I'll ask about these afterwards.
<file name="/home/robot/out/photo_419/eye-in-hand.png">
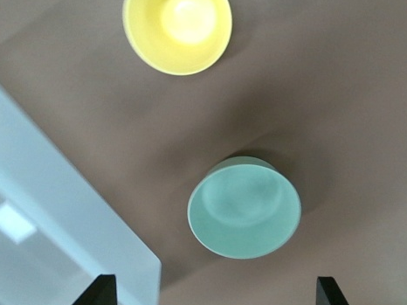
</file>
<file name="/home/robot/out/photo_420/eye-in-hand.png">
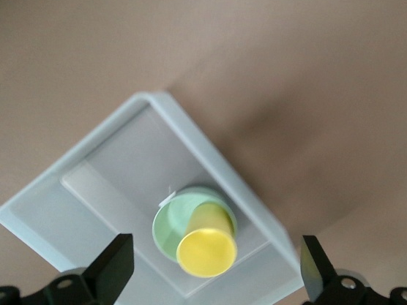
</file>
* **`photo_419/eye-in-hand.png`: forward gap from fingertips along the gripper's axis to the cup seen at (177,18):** 0.167 meters
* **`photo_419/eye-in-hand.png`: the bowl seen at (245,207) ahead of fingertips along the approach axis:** 0.249 meters
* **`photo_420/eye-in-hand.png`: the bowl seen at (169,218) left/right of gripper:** Left
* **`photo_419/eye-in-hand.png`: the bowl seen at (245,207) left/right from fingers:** 0.018 meters right
